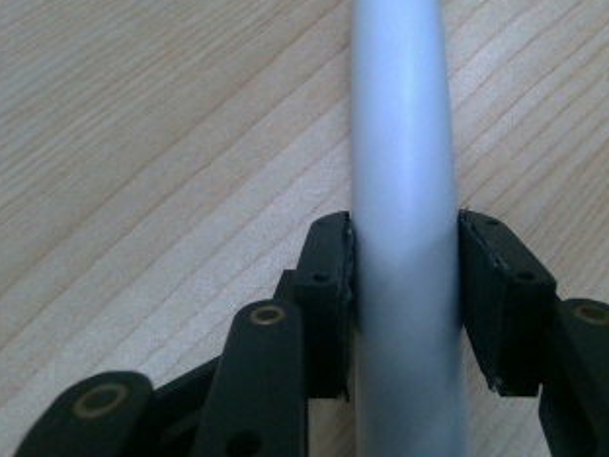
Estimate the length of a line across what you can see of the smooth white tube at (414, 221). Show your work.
Physical size ≈ 2.2 cm
Endpoints: (353, 223), (455, 221)
Size in pixels = sqrt((455 - 353)^2 + (223 - 221)^2) = 102 px
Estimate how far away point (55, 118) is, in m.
0.12
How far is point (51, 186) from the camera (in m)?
0.11
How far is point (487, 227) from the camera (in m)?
0.09
